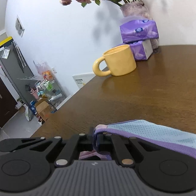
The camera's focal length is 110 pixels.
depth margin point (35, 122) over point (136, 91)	189.0 cm
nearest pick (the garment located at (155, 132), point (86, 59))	the garment located at (155, 132)
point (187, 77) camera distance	20.3 cm
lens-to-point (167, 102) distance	17.7 cm
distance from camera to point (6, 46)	174.6 cm
